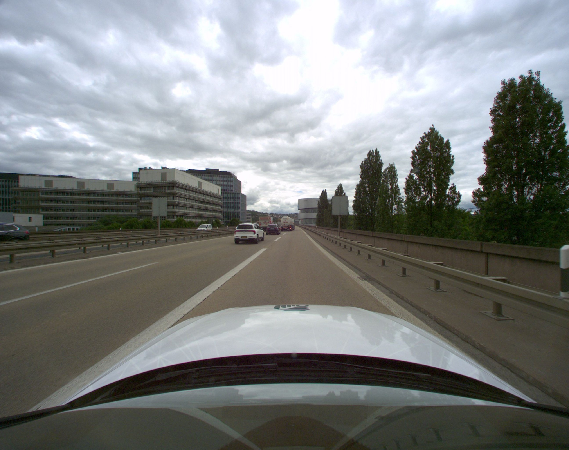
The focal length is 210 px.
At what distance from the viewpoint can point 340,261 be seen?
28.6 feet

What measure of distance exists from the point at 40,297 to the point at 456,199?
30.7 meters

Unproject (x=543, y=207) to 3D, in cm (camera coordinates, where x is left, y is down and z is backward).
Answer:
(-1562, -96, -1303)

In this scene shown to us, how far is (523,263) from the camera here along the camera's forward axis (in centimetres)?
386

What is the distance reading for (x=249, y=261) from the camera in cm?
888

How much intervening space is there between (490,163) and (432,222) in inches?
437

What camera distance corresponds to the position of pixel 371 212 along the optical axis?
139 ft

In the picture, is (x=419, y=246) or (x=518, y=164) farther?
(x=518, y=164)

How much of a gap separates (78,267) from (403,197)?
37449mm

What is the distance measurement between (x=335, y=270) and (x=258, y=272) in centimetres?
250

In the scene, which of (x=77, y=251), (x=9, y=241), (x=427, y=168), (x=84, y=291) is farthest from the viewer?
(x=427, y=168)

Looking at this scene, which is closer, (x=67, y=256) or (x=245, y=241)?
(x=67, y=256)

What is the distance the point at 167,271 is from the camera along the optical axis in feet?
22.3

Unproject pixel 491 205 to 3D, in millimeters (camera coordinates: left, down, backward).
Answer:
(-13798, -1230, -14480)

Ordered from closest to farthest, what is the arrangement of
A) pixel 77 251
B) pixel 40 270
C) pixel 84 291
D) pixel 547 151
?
1. pixel 84 291
2. pixel 40 270
3. pixel 77 251
4. pixel 547 151

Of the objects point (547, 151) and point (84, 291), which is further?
point (547, 151)

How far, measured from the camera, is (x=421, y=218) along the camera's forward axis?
23.6m

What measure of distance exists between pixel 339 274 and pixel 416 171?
23.9 metres

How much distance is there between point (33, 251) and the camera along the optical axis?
8.30m

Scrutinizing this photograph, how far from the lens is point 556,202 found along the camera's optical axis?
12750 millimetres

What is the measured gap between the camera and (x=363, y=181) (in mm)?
44549

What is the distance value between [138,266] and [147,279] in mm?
2376

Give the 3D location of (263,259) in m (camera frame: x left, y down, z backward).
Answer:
(1.08, 1.54, -9.28)
